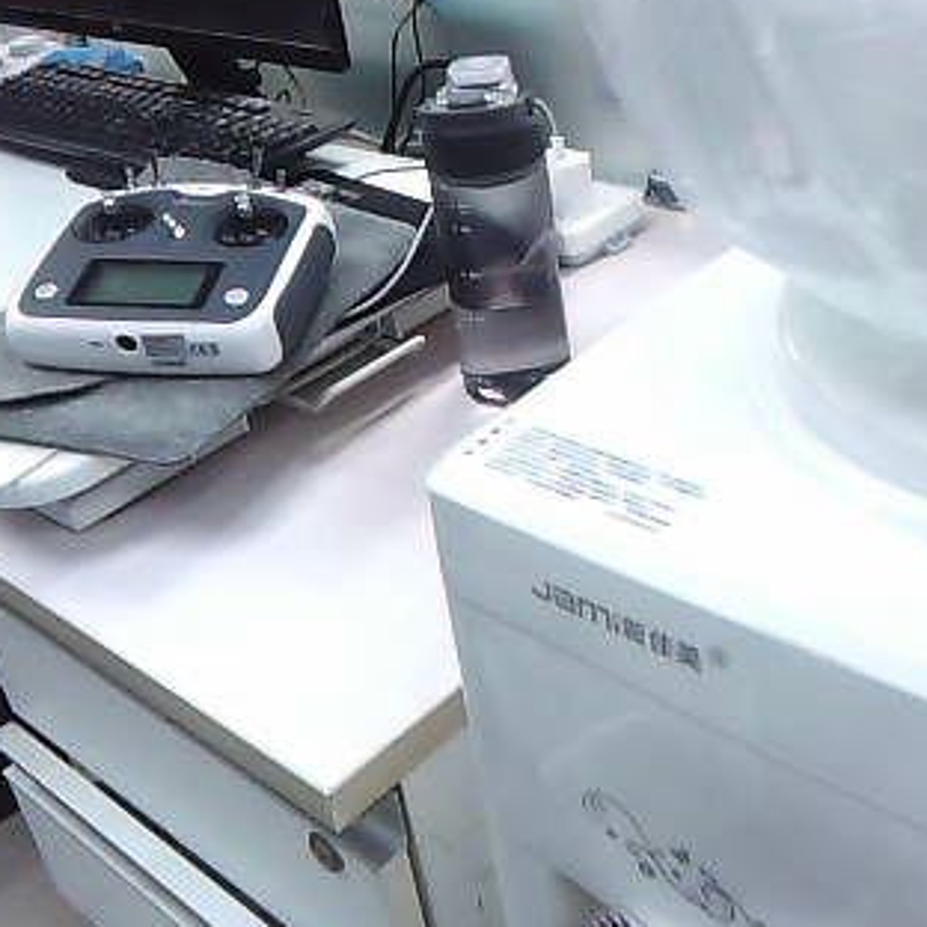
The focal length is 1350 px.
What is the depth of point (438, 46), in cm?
116.1
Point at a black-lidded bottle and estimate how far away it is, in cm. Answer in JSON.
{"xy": [491, 245], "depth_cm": 78.8}
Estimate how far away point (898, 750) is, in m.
0.32
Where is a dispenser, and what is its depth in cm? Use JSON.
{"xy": [872, 750], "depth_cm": 32.3}
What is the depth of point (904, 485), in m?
0.36
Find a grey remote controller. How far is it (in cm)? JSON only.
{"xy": [164, 280], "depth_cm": 78.8}
